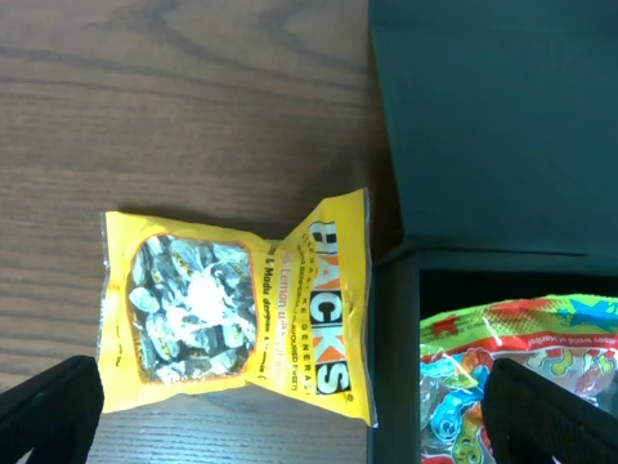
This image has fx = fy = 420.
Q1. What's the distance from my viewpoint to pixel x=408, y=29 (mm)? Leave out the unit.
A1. 287

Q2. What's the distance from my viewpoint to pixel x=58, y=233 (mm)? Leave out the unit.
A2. 254

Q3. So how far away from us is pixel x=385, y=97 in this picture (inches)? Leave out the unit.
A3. 9.3

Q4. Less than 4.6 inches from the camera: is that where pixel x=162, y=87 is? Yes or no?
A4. no

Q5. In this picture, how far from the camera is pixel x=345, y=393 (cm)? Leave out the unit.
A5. 21.1

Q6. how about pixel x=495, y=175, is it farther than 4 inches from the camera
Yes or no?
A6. yes

